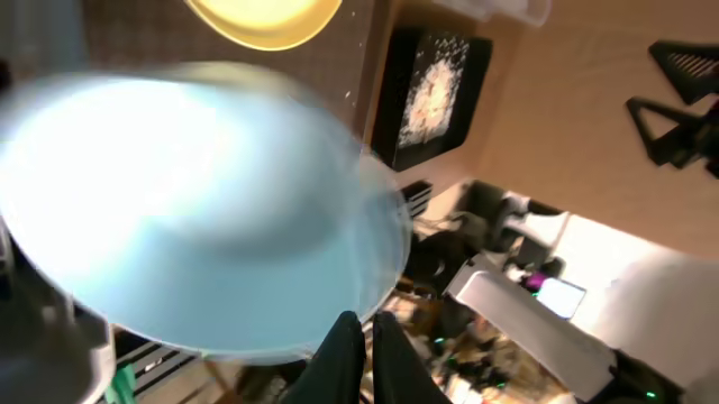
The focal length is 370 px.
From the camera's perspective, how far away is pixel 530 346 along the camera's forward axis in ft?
1.47

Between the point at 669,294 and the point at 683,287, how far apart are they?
131 mm

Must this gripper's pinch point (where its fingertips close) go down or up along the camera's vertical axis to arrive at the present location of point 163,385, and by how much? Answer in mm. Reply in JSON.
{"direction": "down", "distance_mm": 133}

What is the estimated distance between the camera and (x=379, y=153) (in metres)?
0.50

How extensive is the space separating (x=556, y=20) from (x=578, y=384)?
768mm

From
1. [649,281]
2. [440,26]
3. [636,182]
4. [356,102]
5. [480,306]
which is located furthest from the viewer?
[649,281]

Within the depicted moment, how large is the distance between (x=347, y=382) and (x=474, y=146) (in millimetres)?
905

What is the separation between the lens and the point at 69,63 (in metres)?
0.20

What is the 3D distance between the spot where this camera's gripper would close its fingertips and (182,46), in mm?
235

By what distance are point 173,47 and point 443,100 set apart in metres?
0.47

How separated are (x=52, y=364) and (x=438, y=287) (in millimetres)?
406

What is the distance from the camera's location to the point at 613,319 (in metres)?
3.73

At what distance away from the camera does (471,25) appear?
1.994 feet

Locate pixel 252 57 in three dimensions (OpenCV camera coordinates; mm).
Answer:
(-88, -116, 291)

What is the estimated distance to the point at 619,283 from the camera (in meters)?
3.64

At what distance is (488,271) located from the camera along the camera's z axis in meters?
0.48

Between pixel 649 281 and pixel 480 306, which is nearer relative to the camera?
pixel 480 306

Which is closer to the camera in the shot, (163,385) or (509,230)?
(163,385)

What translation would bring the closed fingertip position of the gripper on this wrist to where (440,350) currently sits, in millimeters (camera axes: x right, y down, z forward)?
(427, 769, 1875)

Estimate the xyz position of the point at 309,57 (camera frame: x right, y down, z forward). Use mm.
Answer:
(-49, -136, 340)

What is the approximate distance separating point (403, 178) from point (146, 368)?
17.51 inches

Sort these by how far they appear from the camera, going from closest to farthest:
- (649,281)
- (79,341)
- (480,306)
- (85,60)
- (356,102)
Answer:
(79,341) < (85,60) < (356,102) < (480,306) < (649,281)

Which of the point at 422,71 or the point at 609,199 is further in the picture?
the point at 609,199

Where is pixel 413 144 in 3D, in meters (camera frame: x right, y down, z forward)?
(0.084, -0.096, 0.597)

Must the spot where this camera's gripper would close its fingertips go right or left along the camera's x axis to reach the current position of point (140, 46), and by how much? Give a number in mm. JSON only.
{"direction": "left", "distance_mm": 135}

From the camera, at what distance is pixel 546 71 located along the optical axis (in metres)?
0.86

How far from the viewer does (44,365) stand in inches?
7.35
